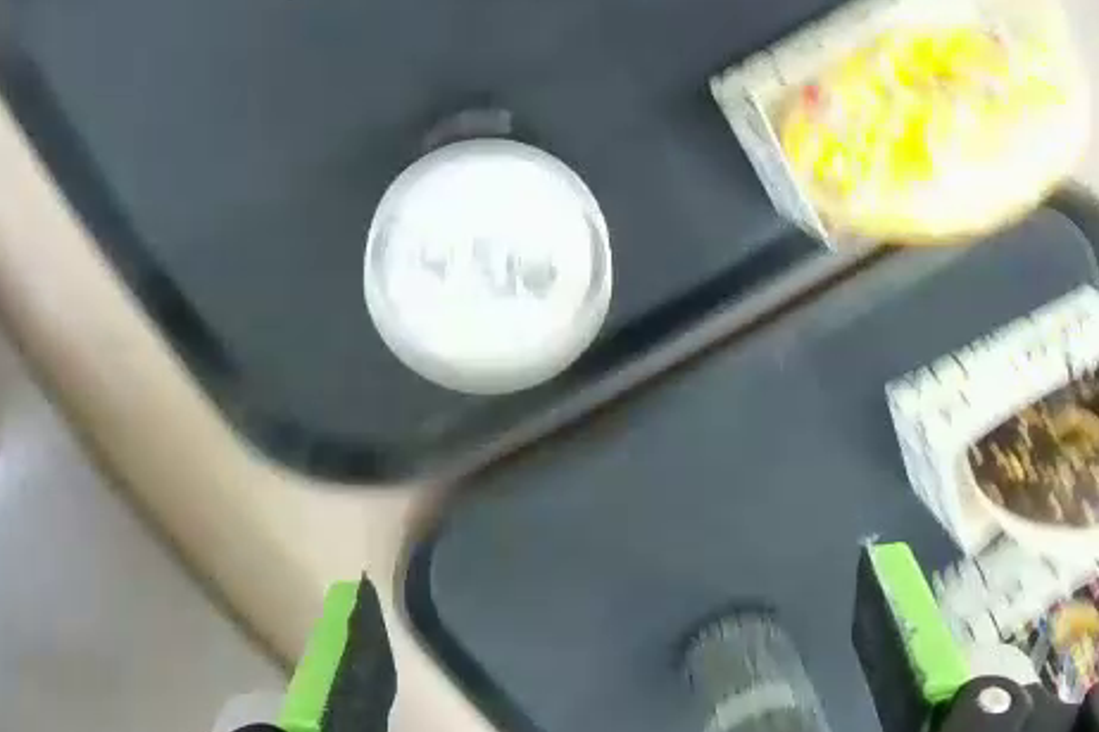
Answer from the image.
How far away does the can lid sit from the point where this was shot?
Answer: 0.171 metres
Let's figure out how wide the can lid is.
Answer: 0.051 metres
